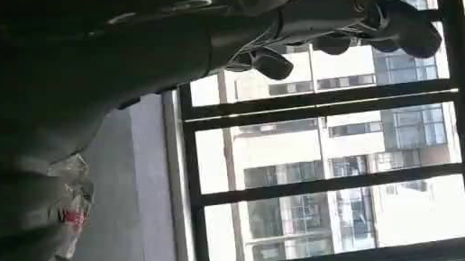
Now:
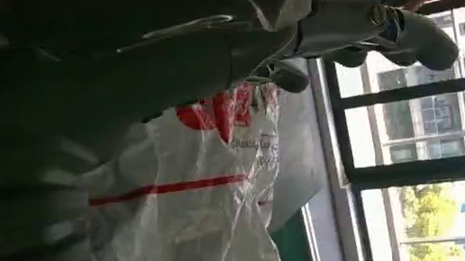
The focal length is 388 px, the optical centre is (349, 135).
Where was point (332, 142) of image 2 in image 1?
[187, 242]
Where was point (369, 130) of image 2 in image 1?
[232, 228]
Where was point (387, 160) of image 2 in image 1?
[249, 260]
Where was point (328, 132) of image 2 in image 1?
[183, 230]
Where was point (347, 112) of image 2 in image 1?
[206, 209]
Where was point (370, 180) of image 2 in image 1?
out of view
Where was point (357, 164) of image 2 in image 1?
out of view
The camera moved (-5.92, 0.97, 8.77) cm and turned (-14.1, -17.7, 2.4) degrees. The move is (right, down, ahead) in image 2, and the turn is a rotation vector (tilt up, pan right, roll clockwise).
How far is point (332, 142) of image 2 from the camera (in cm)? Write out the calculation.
Same point in image 1: (187, 242)
Lens distortion: small
With the camera's turn undone = (187, 242) rotated by (14.1, 17.7, -2.4) degrees = (321, 143)
Disparity in x = 321 - 332 = -11 px
Pixels from centre = 321 - 349 = -28 px
Depth = (focal length * move right - pixels from centre * move ahead) / disparity = (388 * (-5.92) - (-28) * 8.77) / (-11) = (-2296.96 - (-245.56)) / (-11) = -2051.4 / (-11) = 186.5 cm
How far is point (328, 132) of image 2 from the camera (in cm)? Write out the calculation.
Same point in image 1: (183, 230)
Lens distortion: small
With the camera's turn undone = (183, 230) rotated by (14.1, 17.7, -2.4) degrees = (317, 132)
Disparity in x = 317 - 328 = -11 px
Pixels from centre = 317 - 349 = -32 px
Depth = (focal length * move right - pixels from centre * move ahead) / disparity = (388 * (-5.92) - (-32) * 8.77) / (-11) = (-2296.96 - (-280.64)) / (-11) = -2016.32 / (-11) = 183.3 cm
